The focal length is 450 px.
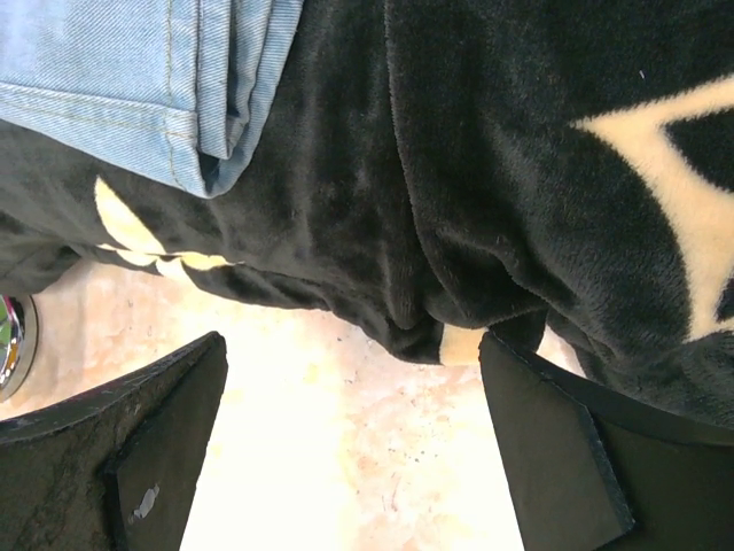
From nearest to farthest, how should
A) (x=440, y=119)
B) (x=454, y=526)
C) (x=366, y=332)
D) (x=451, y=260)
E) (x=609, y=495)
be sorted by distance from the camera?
1. (x=609, y=495)
2. (x=440, y=119)
3. (x=451, y=260)
4. (x=366, y=332)
5. (x=454, y=526)

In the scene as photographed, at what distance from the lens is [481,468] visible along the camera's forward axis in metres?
0.32

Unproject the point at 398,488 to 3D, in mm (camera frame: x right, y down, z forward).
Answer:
(24, 158, 338)

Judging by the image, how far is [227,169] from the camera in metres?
0.20

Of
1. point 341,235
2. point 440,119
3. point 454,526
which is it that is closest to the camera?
point 440,119

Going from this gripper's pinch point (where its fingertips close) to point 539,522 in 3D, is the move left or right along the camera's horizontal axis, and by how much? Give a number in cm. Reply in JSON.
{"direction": "right", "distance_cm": 4.4}

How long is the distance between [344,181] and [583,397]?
14.0 cm

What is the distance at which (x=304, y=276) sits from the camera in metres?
0.27

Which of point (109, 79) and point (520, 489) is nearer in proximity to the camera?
point (520, 489)

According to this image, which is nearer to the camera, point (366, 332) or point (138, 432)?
point (138, 432)

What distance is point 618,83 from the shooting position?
5.59 inches

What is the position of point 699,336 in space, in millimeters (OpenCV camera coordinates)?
(133, 23, 177)

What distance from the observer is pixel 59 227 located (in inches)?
12.43

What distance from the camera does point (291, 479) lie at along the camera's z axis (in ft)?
1.20

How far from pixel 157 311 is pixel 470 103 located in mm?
372

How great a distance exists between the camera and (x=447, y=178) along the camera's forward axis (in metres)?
0.17

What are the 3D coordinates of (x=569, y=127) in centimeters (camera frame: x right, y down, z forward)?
(6.8, -5.1, 15.1)

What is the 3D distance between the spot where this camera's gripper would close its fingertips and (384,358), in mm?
208

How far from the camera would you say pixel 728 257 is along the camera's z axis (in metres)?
0.15

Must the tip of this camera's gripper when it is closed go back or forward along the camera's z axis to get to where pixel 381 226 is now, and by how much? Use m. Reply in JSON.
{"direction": "forward", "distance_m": 0.056}

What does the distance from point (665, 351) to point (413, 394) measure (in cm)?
18.4

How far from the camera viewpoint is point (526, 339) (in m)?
0.24

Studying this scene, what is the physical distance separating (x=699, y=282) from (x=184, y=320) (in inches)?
15.40

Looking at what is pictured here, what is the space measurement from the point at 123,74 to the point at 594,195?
0.610ft

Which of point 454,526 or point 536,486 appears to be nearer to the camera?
point 536,486

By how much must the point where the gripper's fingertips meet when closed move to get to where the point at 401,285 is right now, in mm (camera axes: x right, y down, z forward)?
(21, -17, 75)

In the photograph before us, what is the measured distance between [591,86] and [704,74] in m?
0.03
